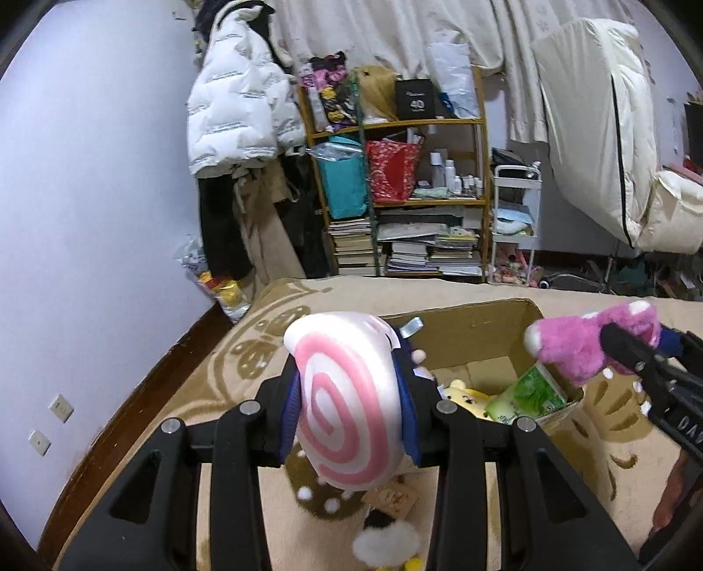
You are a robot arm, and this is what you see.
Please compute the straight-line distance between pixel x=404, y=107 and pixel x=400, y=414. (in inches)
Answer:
~42.1 in
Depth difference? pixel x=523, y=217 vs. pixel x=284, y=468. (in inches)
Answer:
~26.5 in
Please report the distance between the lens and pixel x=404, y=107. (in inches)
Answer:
~33.4 in
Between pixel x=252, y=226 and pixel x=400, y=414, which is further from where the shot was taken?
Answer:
pixel x=252, y=226
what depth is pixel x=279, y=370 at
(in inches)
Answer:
~15.6 in
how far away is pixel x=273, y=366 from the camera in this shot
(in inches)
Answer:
~16.2 in
